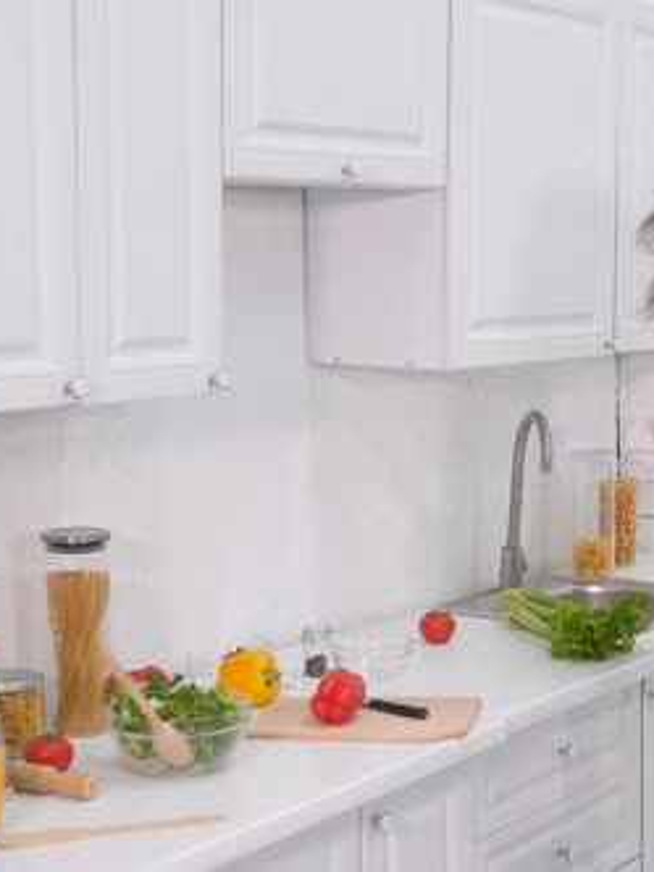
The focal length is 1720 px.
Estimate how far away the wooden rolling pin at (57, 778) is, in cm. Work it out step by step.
Edge pixels: (7, 773), (98, 790)
Real size ~ 11.9 cm
Apparent size = sqrt((98 - 7)**2 + (790 - 773)**2) = 93 px
Distance from the camera = focal length * real size / apparent size = 1720 * 11.9 / 93 = 220.1 cm
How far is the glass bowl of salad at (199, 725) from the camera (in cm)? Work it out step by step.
Edge pixels: (109, 721), (250, 721)
Real size ~ 18.7 cm
Apparent size = 250 - 109 = 141 px
Distance from the camera = focal length * real size / apparent size = 1720 * 18.7 / 141 = 228.1 cm
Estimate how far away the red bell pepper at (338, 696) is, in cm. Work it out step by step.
Edge pixels: (338, 666), (338, 725)
Real size ~ 8.7 cm
Apparent size = 725 - 666 = 59 px
Distance from the camera = focal length * real size / apparent size = 1720 * 8.7 / 59 = 253.6 cm
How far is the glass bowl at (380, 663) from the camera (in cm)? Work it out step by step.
Edge pixels: (331, 651), (415, 652)
Real size ~ 13.9 cm
Apparent size = sqrt((415 - 331)**2 + (652 - 651)**2) = 84 px
Distance from the camera = focal length * real size / apparent size = 1720 * 13.9 / 84 = 284.6 cm
